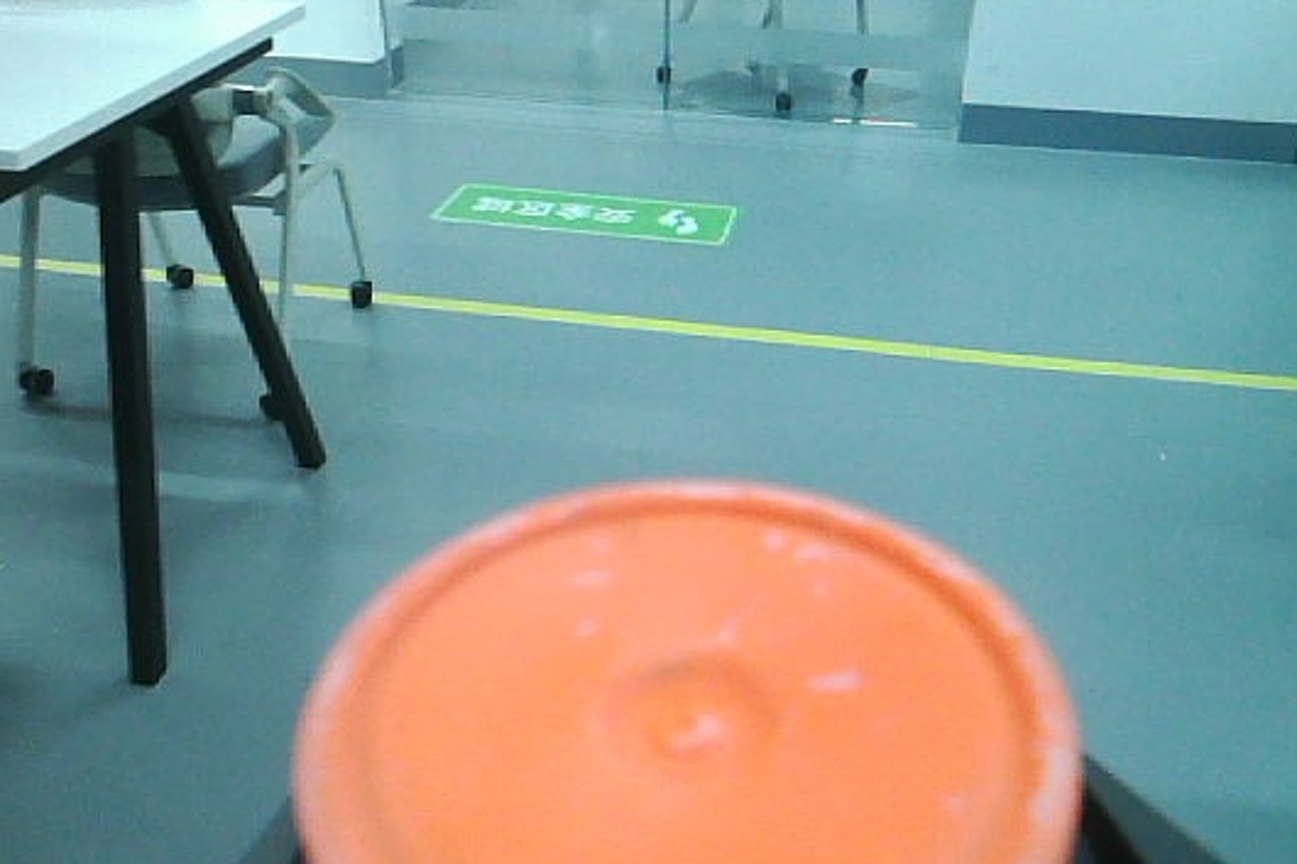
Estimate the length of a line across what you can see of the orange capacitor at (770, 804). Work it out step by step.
Actual size ≈ 5.0 cm
Edge pixels: (297, 804), (1080, 804)
Apparent size = 1080 - 297 = 783 px
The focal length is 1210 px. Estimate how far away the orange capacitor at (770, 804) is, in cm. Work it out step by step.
Distance from the camera = focal length · actual size / apparent size = 1210 · 5.0 / 783 = 7.7 cm
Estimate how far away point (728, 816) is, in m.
0.075
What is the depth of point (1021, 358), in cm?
245.3
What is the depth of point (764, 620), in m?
0.086
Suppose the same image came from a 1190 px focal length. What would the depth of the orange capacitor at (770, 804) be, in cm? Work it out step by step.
Distance from the camera = focal length · actual size / apparent size = 1190 · 5.0 / 783 = 7.6 cm
